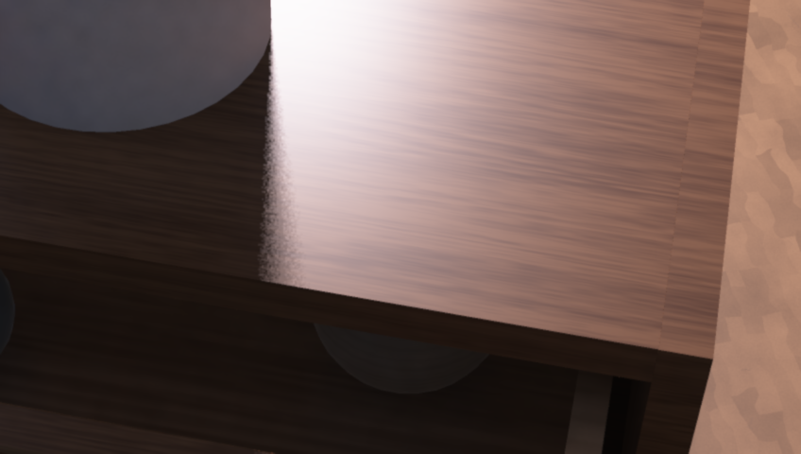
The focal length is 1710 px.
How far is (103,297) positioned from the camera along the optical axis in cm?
52.0

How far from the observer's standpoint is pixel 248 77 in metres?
0.41

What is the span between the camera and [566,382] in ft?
1.65

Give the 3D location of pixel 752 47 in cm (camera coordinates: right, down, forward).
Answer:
(20.4, -10.4, 99.4)

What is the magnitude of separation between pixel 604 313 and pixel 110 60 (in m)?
0.12

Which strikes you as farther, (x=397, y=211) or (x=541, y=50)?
(x=541, y=50)

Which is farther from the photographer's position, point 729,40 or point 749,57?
point 749,57

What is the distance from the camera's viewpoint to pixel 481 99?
0.41 m

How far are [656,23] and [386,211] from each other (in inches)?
3.68

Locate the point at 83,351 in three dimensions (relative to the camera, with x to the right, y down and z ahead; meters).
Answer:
(-0.094, 0.037, 0.506)

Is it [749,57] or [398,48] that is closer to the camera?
[398,48]

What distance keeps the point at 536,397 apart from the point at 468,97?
12.3cm

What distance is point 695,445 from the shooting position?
2.641 feet

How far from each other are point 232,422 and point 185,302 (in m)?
0.05

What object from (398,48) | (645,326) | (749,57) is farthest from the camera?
(749,57)

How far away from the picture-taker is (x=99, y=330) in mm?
511

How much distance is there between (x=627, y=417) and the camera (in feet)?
1.60

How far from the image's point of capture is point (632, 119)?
40.5 centimetres

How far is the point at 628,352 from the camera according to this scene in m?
0.36

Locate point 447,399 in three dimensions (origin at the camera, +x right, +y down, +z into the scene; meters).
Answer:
(0.014, 0.050, 0.497)

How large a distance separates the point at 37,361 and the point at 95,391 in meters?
0.02

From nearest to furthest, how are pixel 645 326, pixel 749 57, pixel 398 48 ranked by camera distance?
pixel 645 326 → pixel 398 48 → pixel 749 57
